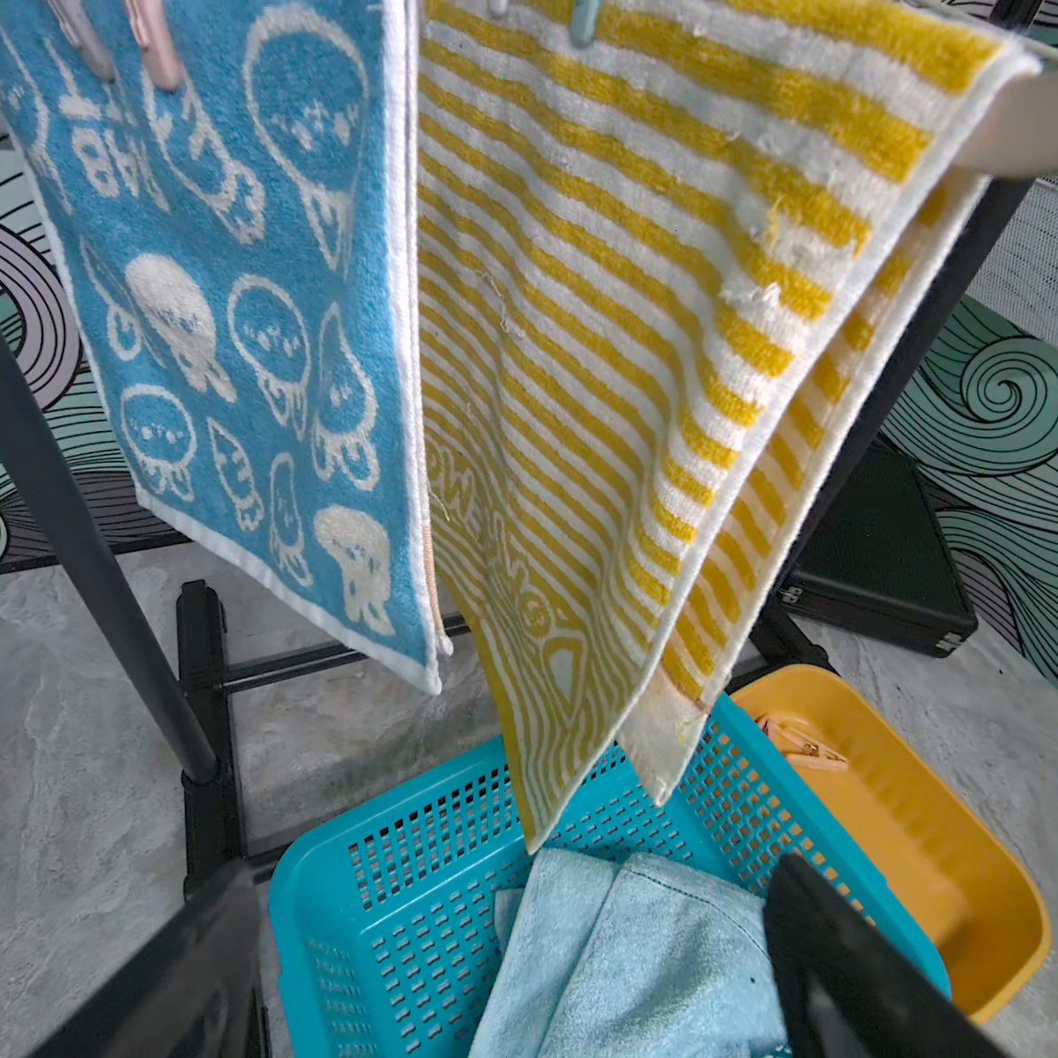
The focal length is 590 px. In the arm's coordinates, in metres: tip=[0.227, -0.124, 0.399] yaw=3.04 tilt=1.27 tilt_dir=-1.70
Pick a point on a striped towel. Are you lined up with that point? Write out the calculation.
Striped towel: at (696, 204)
Where the gripper would land if lowered vertically: below the picture
Gap right in the picture ~ 0.048 m
Gap up in the picture ~ 0.153 m
Picture right, in the arm's axes = (cos(yaw), sin(yaw)) = (cos(3.04), sin(3.04)) = (-0.995, 0.101)
Picture up, in the arm's axes = (-sin(yaw), cos(yaw)) = (-0.101, -0.995)
Move = gap right * picture right + gap up * picture up = 0.048 * (-0.995, 0.101) + 0.153 * (-0.101, -0.995) = (-0.063, -0.147) m
Target = tip + move = (0.227, -0.124) + (-0.063, -0.147) = (0.164, -0.271) m
Distance to move = sqrt((-0.063)**2 + (-0.147)**2) = 0.160 m
Lined up (within 0.02 m)? 0.160 >= 0.02, so no
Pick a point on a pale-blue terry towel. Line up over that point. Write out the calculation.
Pale-blue terry towel: at (227, 196)
Where the gripper would land if lowered vertically: below the picture
Gap right in the picture ~ -0.104 m
Gap up in the picture ~ 0.194 m
Picture right, in the arm's axes = (cos(yaw), sin(yaw)) = (cos(3.04), sin(3.04)) = (-0.995, 0.101)
Picture up, in the arm's axes = (-sin(yaw), cos(yaw)) = (-0.101, -0.995)
Move = gap right * picture right + gap up * picture up = -0.104 * (-0.995, 0.101) + 0.194 * (-0.101, -0.995) = (0.084, -0.204) m
Target = tip + move = (0.227, -0.124) + (0.084, -0.204) = (0.311, -0.328) m
Distance to move = sqrt(0.084**2 + (-0.204)**2) = 0.221 m
Lined up to begin with (within 0.02 m)? 0.221 >= 0.02, so no
